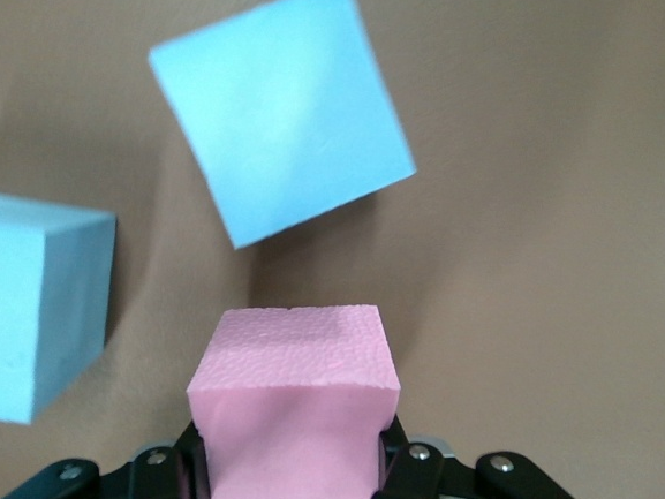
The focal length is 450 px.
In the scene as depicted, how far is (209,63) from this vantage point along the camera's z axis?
12.5 centimetres

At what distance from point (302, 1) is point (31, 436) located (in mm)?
211

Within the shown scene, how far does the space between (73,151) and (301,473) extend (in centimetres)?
15.0

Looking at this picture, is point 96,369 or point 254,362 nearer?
point 254,362

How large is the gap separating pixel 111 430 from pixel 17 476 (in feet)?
0.152

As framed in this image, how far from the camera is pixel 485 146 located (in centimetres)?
19.8

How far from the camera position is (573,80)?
19.7 centimetres

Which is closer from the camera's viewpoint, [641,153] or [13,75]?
[13,75]

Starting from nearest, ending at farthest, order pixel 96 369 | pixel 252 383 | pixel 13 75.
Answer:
1. pixel 252 383
2. pixel 13 75
3. pixel 96 369

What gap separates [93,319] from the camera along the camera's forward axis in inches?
6.94

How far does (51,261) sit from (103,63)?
8.7cm

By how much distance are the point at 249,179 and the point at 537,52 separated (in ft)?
0.474

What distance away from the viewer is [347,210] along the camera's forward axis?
19.5cm

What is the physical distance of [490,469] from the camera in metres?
0.106

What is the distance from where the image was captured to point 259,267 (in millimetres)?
195

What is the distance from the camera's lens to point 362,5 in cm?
18.1

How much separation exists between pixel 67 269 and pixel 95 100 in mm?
72

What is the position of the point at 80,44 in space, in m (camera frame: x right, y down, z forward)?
(-0.098, -0.080, 0.171)

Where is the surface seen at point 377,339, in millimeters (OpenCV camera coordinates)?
(15, 30, 151)

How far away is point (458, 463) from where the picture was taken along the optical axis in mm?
118

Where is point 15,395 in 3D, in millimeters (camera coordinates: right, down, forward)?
(-97, 45, 134)

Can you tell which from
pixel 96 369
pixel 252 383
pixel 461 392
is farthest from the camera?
pixel 461 392
